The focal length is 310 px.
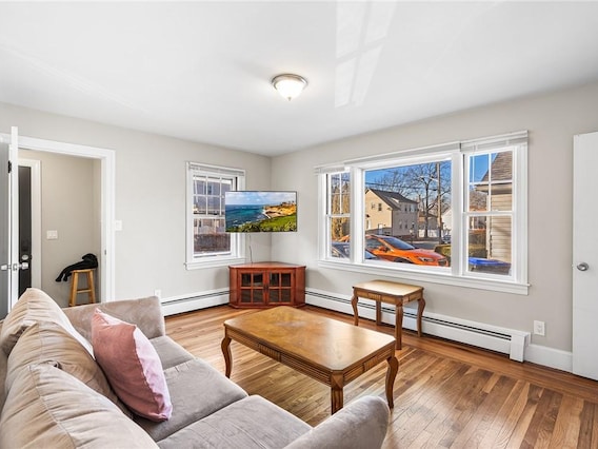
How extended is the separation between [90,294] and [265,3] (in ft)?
14.9

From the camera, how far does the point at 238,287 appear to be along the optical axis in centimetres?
455

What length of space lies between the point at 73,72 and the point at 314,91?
1.86 metres

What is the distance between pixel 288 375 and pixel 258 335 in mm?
616

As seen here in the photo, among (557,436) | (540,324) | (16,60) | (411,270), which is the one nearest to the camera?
(557,436)

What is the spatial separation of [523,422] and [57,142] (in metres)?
4.63

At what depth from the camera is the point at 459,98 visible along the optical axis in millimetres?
2812

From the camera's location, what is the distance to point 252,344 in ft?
7.28

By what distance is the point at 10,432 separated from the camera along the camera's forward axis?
0.75 m

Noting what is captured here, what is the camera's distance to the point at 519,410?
2.04 metres

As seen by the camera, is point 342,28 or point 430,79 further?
point 430,79

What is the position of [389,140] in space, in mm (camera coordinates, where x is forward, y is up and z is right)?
(3765, 1012, 1094)

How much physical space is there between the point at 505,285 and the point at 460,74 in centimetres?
193

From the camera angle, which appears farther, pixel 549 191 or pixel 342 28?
pixel 549 191

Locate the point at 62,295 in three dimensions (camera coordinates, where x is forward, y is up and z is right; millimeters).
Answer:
(4508, -995, -3298)

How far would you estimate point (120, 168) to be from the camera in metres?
3.76

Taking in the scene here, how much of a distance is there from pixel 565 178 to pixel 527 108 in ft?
2.34

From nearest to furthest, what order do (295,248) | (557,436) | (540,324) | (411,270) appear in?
(557,436) < (540,324) < (411,270) < (295,248)

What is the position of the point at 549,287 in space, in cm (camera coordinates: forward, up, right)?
(267, -55, 219)

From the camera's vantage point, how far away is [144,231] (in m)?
3.97

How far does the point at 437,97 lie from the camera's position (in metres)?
2.79

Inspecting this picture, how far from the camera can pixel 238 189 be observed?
196 inches

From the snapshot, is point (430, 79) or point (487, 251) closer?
point (430, 79)
